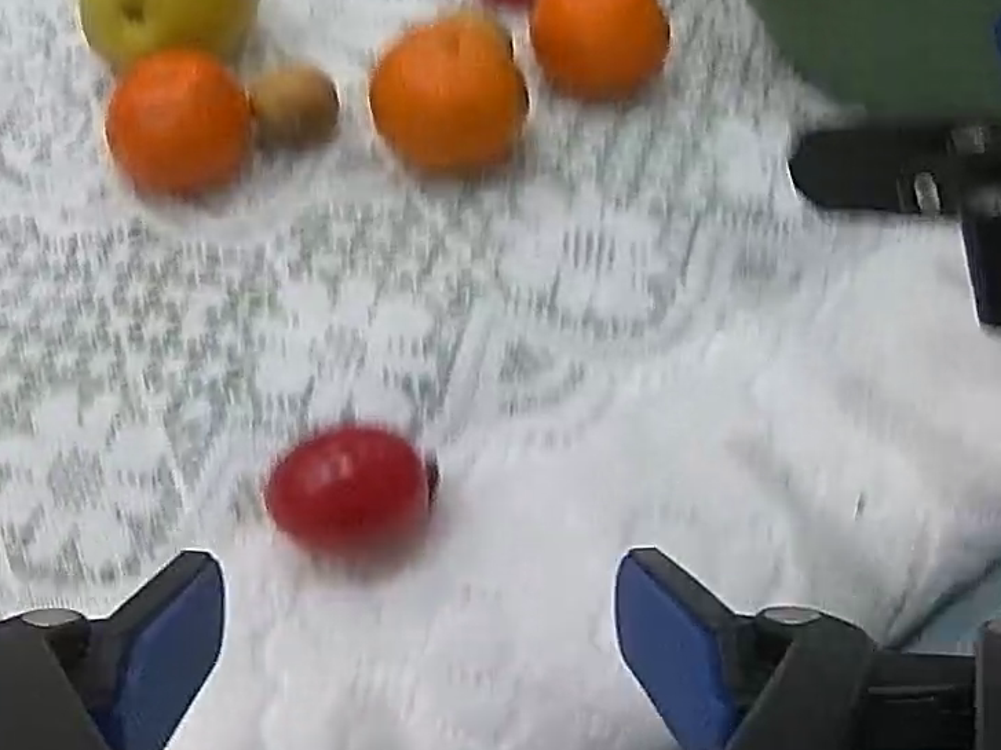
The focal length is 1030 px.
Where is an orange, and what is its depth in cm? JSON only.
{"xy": [178, 113], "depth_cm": 28.1}
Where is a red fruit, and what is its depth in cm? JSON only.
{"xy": [346, 491], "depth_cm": 20.7}
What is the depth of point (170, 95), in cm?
28.2
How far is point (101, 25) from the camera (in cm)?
30.9
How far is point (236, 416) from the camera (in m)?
0.250
